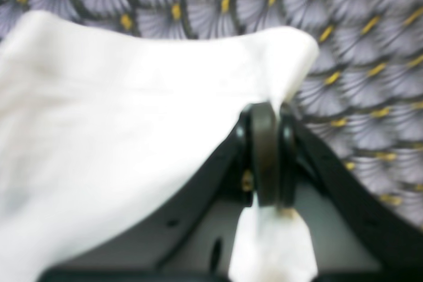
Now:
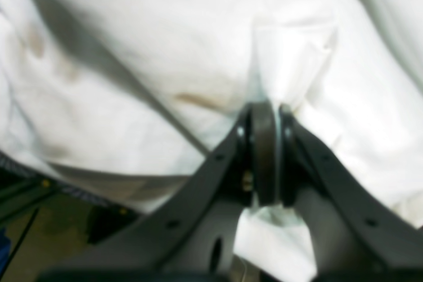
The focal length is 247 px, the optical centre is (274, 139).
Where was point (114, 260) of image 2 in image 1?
on the gripper
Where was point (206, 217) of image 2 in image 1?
on the gripper
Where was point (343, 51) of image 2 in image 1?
out of view
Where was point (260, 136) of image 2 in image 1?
moved
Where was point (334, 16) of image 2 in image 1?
out of view
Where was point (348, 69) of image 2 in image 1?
out of view
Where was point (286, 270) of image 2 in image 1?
out of view
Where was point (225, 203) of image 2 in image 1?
on the gripper
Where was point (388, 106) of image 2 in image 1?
out of view
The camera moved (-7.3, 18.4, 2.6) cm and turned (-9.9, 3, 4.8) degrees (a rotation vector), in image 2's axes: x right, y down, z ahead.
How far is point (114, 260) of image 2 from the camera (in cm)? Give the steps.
In image 1: it moves with the camera, so can't triangulate
Estimated depth ≈ 4.7 cm
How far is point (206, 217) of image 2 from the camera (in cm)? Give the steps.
In image 1: it moves with the camera, so can't triangulate
Estimated depth ≈ 6.2 cm
